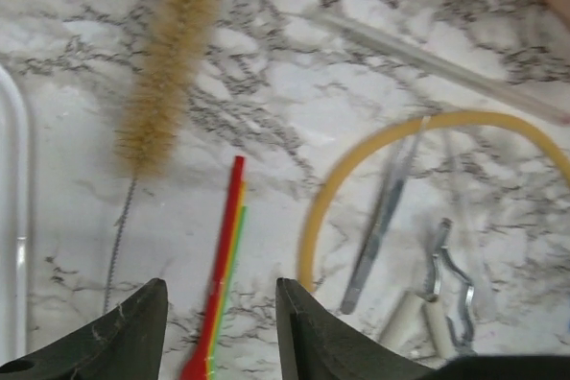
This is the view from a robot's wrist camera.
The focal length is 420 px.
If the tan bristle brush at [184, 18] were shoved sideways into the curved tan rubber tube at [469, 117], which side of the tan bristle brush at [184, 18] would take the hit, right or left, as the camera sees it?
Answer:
Right.
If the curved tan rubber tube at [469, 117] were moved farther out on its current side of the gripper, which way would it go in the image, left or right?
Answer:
Right.
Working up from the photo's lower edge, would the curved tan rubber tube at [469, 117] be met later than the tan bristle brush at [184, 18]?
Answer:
No.
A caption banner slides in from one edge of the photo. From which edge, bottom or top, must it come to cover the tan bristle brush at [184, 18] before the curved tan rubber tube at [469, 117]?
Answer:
Top.
